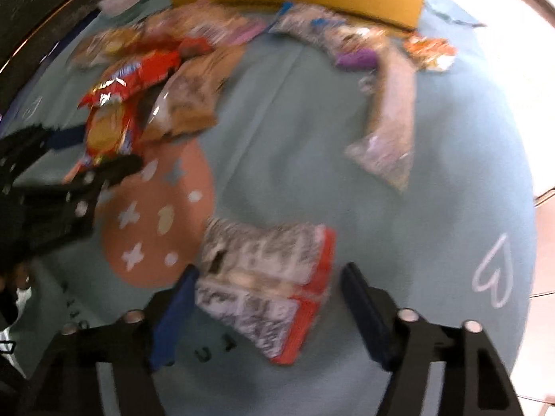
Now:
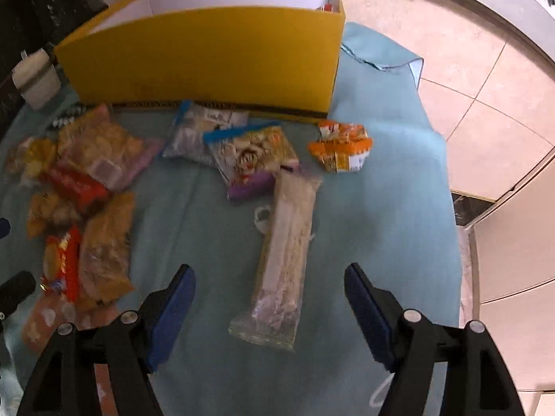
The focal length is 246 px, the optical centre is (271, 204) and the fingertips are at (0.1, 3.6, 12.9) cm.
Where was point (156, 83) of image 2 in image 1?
out of view
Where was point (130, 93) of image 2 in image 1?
out of view
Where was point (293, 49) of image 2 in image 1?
out of view
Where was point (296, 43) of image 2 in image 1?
out of view
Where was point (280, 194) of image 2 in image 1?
[386, 63]
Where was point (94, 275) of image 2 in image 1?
[175, 103]
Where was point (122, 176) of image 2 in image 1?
[225, 39]
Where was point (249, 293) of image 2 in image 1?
[359, 135]
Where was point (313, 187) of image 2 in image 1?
[412, 68]
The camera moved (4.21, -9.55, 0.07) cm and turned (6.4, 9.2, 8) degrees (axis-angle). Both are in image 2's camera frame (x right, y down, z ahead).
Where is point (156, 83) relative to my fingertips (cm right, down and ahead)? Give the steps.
Match in image 1: out of view, so can't triangulate
Estimated depth ≈ 20.9 cm
Right of the camera ≈ -11.8 cm
Down from the camera ≈ -12.4 cm
Offset = (right, down, depth) - fingertips = (-11.8, -12.4, 20.9) - (0.1, 3.6, 12.9) = (-11.9, -16.0, 8.0) cm
Between the fingers? no
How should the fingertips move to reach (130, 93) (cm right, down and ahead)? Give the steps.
Match in image 1: out of view, so can't triangulate
Estimated depth ≈ 22.4 cm
Right of the camera ≈ -16.0 cm
Down from the camera ≈ -12.6 cm
Offset = (right, down, depth) - fingertips = (-16.0, -12.6, 22.4) - (0.1, 3.6, 12.9) = (-16.1, -16.2, 9.5) cm
Between the fingers? no
